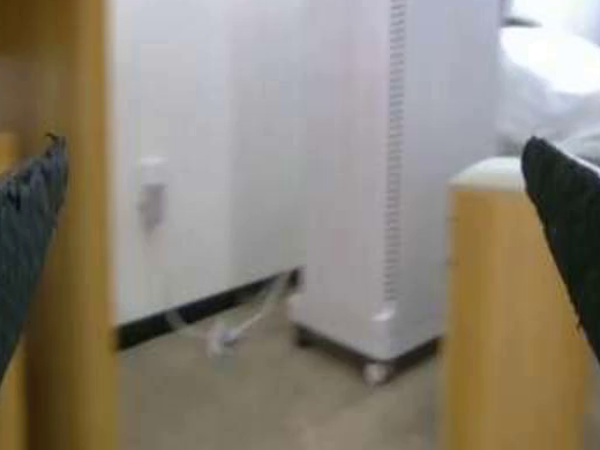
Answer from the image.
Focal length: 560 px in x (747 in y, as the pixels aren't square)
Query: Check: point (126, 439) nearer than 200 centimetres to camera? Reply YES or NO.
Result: YES.
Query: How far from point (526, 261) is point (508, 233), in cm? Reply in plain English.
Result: The real-world distance between point (508, 233) and point (526, 261) is approximately 4.7 centimetres.
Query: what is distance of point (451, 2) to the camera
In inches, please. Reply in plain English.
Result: The distance from the camera to point (451, 2) is 55.6 inches.
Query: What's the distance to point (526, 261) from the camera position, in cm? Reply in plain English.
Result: From the lens, point (526, 261) is about 104.6 centimetres away.
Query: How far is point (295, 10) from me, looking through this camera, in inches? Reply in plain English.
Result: The range from the camera to point (295, 10) is 75.5 inches.
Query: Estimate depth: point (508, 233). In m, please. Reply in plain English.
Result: Point (508, 233) appears at a camera distance of 1.058 metres.
